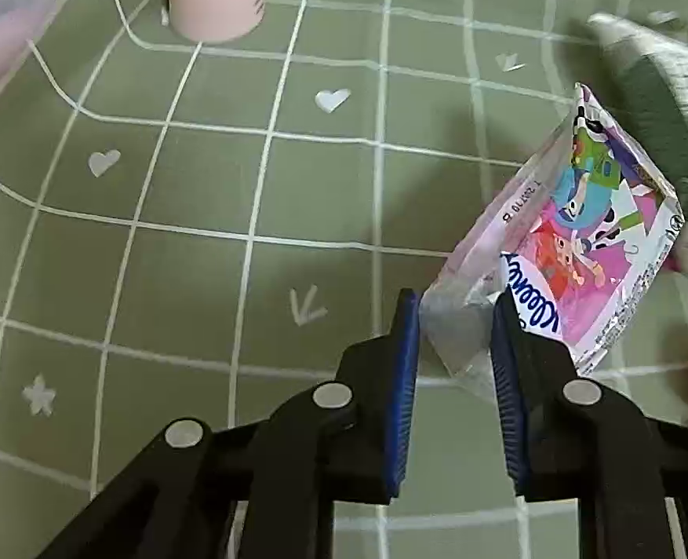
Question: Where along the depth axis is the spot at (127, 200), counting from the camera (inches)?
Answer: 7in

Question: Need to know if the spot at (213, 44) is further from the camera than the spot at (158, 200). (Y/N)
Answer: Y

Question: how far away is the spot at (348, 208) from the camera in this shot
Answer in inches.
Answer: 8in

